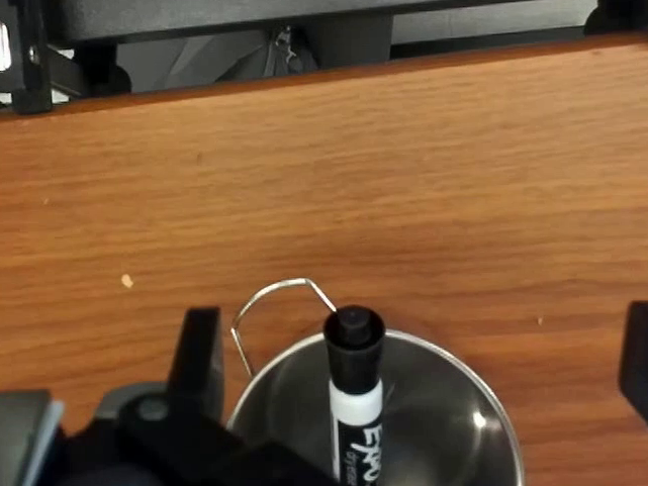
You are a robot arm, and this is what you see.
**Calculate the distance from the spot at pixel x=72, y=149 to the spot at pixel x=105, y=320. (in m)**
around 0.077 meters

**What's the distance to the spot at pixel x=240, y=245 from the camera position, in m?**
around 0.318 meters

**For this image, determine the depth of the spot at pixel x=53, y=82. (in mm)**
around 339 millimeters

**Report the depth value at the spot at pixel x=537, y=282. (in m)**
around 0.308 meters

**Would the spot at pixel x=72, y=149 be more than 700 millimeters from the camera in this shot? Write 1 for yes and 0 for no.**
0

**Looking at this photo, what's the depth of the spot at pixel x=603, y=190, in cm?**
around 30.4 centimeters

